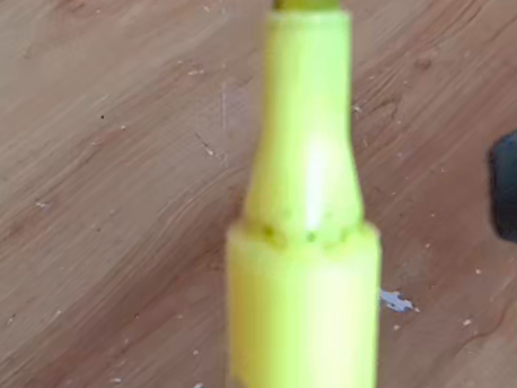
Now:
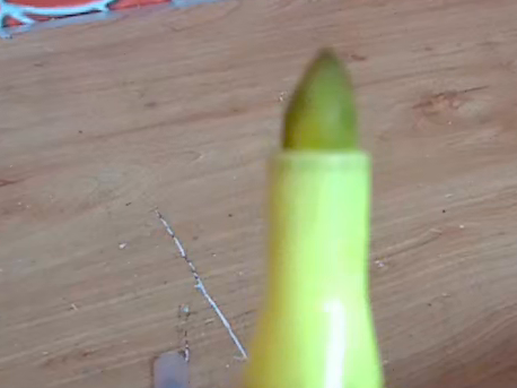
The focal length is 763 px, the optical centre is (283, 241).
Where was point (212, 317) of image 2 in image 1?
out of view
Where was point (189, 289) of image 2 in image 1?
out of view
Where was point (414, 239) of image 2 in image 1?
[74, 161]
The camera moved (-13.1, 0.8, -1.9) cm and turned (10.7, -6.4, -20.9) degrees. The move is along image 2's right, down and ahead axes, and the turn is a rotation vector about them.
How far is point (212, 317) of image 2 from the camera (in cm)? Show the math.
Match in image 1: out of view, so can't triangulate
Depth by eye ≈ 38.3 cm
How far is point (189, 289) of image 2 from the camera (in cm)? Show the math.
Match in image 1: out of view, so can't triangulate
Depth by eye ≈ 39.4 cm
